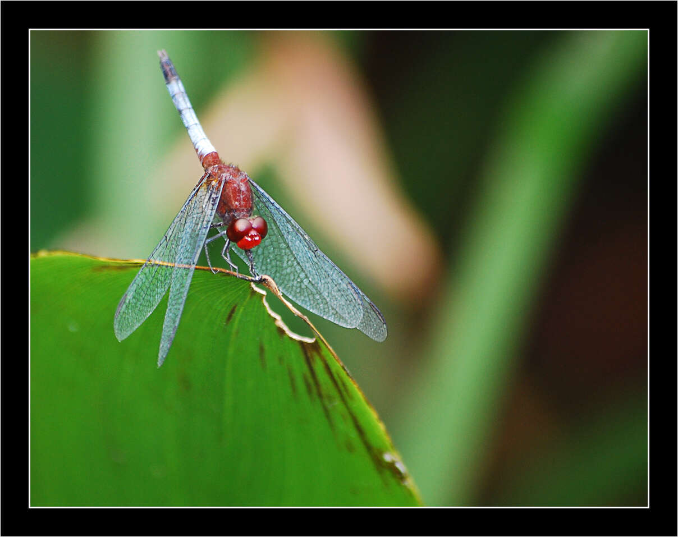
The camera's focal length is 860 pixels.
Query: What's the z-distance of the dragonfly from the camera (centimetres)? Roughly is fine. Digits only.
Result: 11
